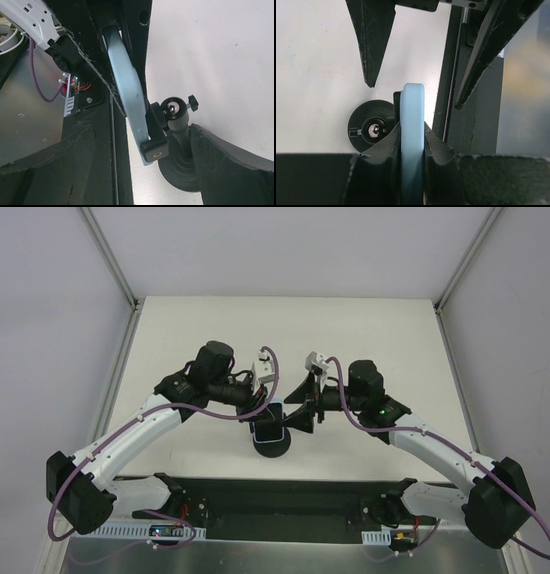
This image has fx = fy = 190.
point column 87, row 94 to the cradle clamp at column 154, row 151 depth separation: 331mm
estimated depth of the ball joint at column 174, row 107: 197mm
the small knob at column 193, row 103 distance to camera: 206mm
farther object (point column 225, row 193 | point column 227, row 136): point column 227, row 136
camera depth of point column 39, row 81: 617mm
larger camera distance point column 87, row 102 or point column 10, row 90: point column 10, row 90
